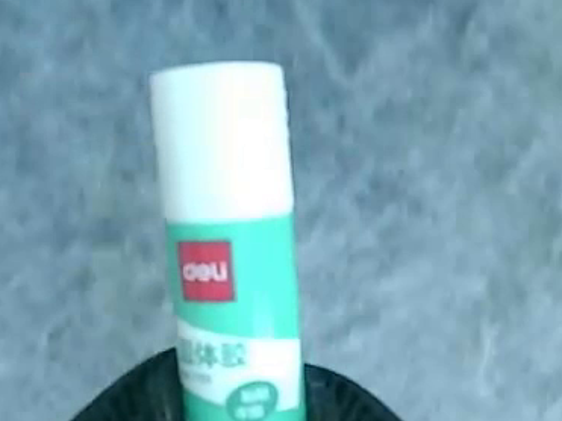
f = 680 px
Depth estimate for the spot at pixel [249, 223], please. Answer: approximately 10.8 centimetres
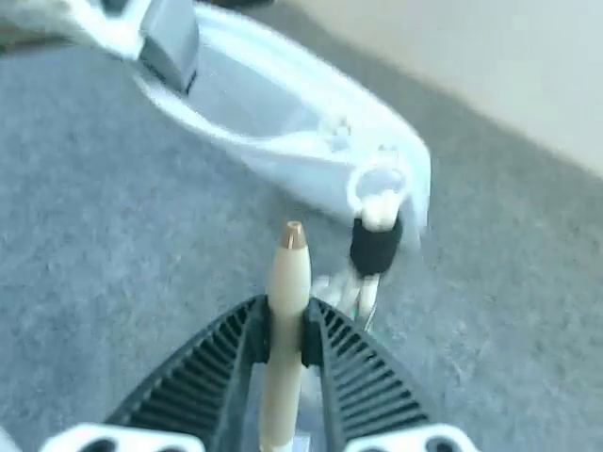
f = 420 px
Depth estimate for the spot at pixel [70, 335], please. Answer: approximately 26.0 centimetres
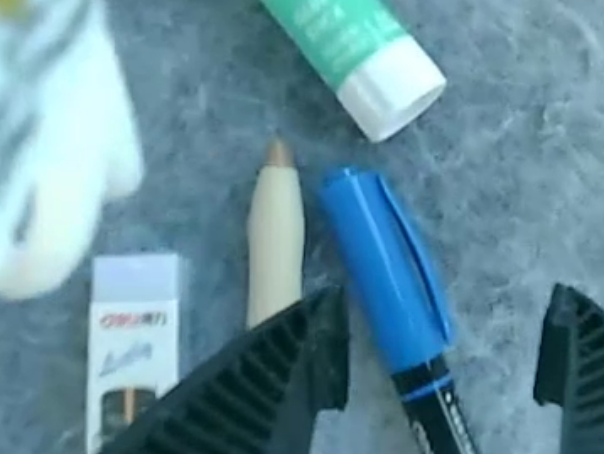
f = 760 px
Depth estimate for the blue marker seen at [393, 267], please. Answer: approximately 15.4 centimetres
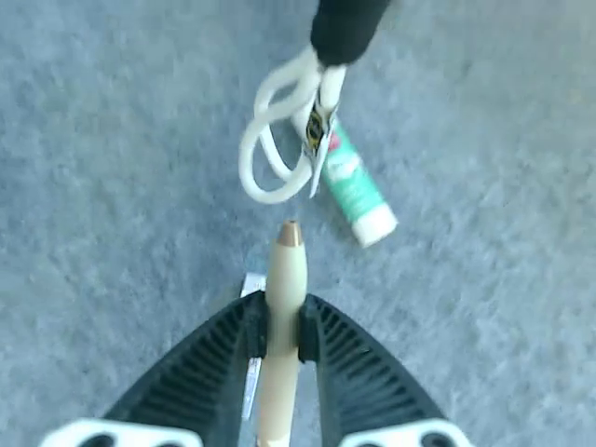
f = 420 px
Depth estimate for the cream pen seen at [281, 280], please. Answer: approximately 11.3 centimetres
